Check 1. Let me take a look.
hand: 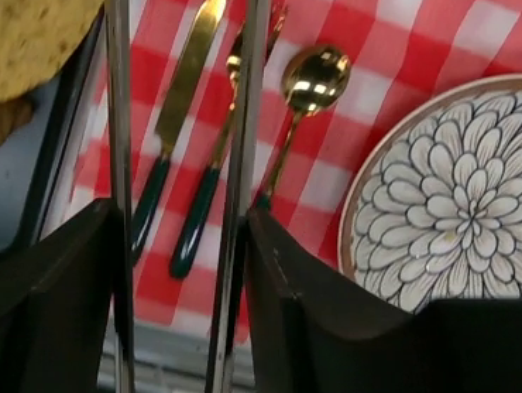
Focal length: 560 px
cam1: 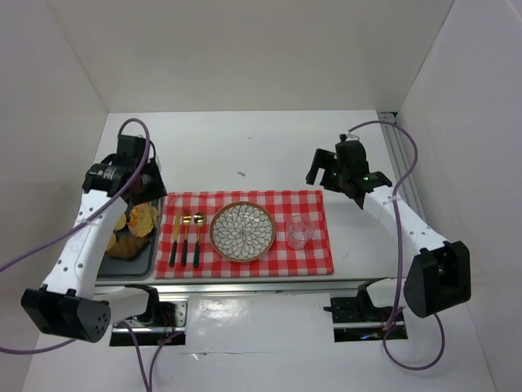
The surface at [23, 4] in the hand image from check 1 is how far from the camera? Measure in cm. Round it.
26 cm
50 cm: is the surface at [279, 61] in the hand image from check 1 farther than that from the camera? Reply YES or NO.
NO
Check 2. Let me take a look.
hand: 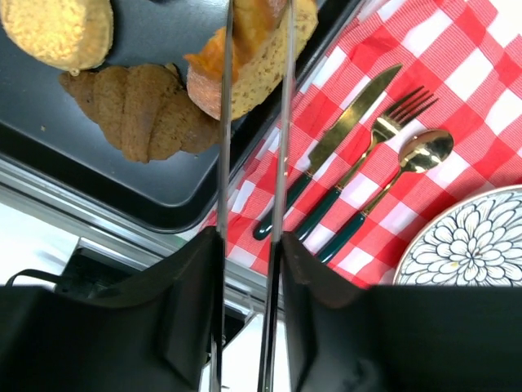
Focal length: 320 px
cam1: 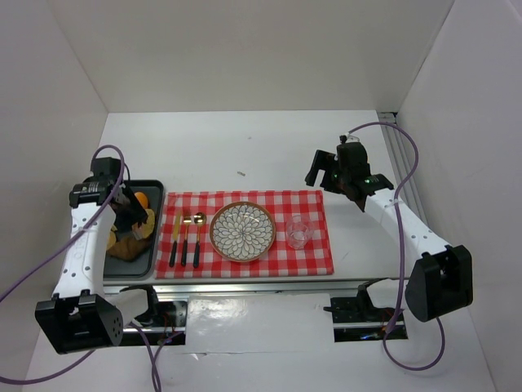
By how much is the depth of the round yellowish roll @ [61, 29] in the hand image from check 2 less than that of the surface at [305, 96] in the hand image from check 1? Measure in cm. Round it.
14 cm
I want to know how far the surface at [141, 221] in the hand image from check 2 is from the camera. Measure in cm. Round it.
28 cm
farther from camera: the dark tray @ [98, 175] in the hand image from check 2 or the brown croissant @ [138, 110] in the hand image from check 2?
the dark tray
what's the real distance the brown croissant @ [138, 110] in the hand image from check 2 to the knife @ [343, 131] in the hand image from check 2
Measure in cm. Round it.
16 cm
